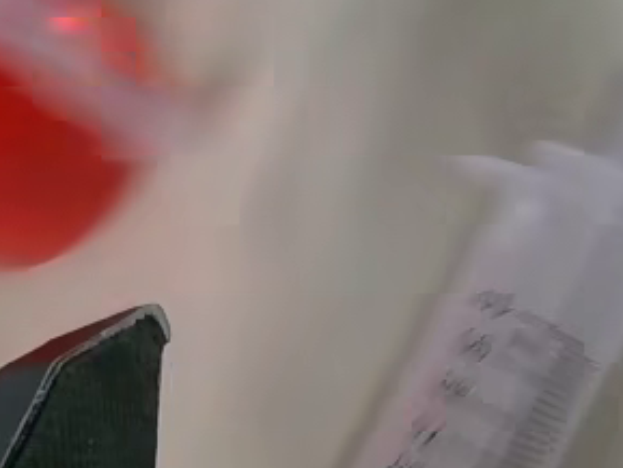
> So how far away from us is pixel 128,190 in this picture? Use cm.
20.0 centimetres
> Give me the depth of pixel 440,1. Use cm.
18.9 centimetres
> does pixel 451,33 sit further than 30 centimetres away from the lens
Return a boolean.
false
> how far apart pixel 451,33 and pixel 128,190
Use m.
0.082 metres
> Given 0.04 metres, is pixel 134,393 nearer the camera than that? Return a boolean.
false
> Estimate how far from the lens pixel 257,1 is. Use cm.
20.5 centimetres
